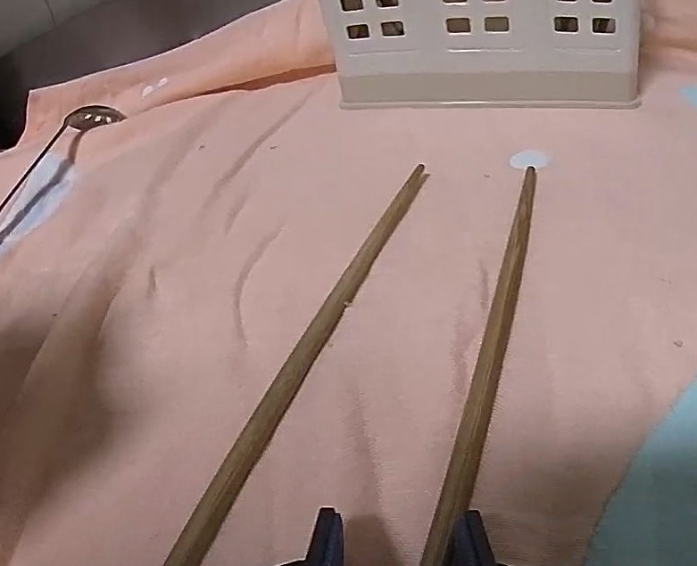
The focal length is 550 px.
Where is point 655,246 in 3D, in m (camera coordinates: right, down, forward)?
(0.119, -0.019, 0.192)

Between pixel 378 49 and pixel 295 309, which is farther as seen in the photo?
pixel 378 49

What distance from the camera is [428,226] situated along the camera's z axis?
227 mm

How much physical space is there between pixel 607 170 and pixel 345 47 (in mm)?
177

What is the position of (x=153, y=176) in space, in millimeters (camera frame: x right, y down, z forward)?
(-125, -72, 334)

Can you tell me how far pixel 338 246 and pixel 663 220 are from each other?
13.7 centimetres

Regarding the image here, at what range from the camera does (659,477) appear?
0.399ft

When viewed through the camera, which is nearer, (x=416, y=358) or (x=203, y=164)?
(x=416, y=358)

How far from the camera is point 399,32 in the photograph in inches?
12.15

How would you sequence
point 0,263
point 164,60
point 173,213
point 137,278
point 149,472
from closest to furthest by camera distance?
point 149,472 < point 137,278 < point 173,213 < point 0,263 < point 164,60

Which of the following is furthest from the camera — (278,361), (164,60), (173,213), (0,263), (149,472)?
(164,60)

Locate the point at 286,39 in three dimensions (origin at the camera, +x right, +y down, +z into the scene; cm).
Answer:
(-5.0, -19.4, 40.2)

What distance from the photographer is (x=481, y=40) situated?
29.3 cm

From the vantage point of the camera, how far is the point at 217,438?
0.540 feet

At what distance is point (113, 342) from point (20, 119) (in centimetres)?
47.6

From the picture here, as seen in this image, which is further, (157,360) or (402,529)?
(157,360)

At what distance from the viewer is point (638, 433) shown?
0.437ft

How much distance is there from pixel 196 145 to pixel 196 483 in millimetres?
258

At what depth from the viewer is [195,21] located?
0.439 meters

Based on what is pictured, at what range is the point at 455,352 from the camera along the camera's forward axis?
0.170m

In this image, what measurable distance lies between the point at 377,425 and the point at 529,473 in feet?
0.153

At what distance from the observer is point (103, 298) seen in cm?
24.2

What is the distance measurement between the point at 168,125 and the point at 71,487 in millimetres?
311
